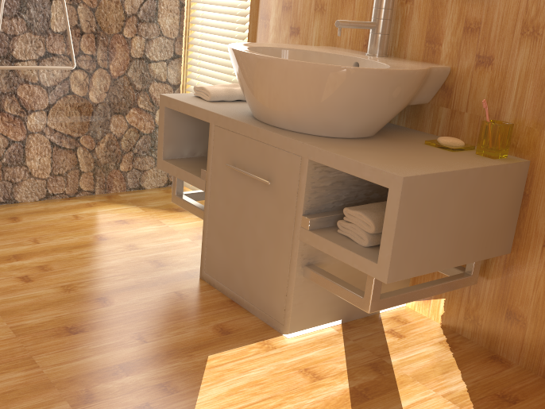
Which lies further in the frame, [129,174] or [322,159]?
[129,174]

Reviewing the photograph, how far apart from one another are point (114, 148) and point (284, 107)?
1.37 meters

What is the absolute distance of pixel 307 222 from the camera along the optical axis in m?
1.90

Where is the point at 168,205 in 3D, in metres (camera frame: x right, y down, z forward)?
(-0.46, 0.00, 3.12)

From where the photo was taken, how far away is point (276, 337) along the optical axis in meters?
2.02

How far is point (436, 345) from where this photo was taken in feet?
6.81

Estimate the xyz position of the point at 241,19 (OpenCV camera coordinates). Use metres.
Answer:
(-0.13, -0.75, 2.88)

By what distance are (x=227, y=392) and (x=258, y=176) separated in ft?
2.10

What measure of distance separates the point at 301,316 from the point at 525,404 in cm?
63

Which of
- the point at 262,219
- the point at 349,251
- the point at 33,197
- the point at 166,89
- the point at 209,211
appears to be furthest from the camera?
the point at 166,89

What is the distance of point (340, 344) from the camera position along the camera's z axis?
2.03 metres

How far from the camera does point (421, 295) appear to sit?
1906 mm

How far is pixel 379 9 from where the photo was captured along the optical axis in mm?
2183

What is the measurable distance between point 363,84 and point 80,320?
1032 millimetres

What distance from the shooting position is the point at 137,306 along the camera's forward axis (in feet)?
6.97

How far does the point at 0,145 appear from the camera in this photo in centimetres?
280

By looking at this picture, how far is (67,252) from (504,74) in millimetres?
1555

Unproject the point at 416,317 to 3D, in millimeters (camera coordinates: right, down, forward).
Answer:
(457, 358, 2250)

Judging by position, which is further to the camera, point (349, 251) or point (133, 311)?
point (133, 311)

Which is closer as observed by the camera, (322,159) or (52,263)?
(322,159)

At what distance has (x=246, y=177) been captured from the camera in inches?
82.7

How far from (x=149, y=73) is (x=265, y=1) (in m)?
0.68

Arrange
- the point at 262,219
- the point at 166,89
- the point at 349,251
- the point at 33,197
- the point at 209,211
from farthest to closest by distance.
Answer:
1. the point at 166,89
2. the point at 33,197
3. the point at 209,211
4. the point at 262,219
5. the point at 349,251
